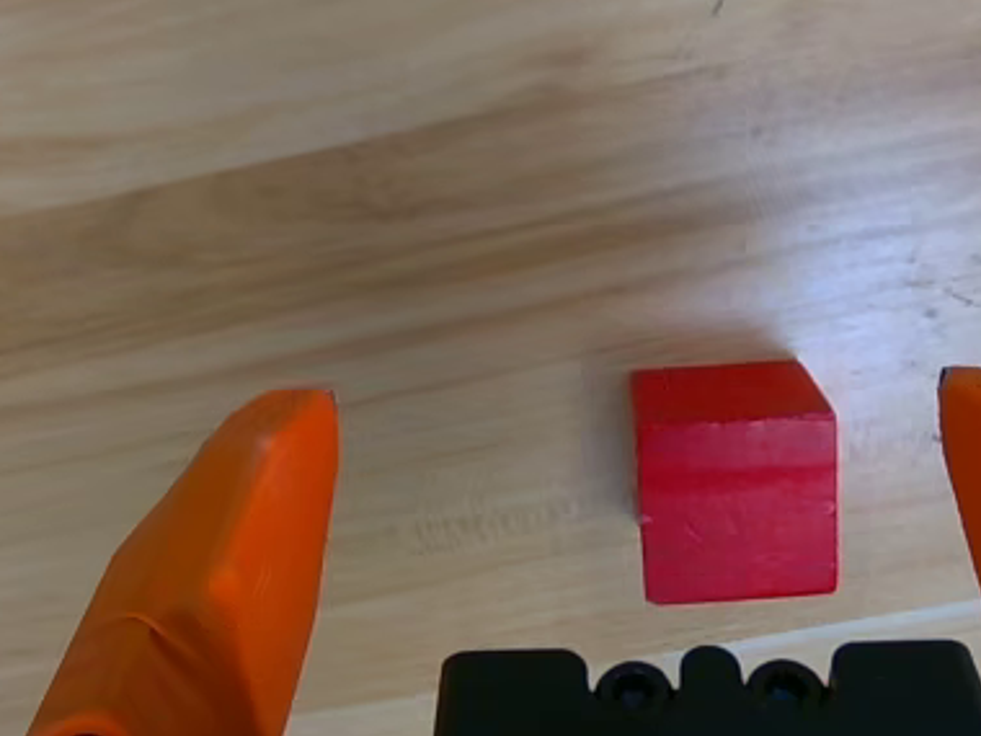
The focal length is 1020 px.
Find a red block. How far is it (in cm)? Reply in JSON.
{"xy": [739, 440], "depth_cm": 20.1}
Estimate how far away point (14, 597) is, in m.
0.259
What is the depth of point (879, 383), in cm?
24.0
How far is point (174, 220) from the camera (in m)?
0.234
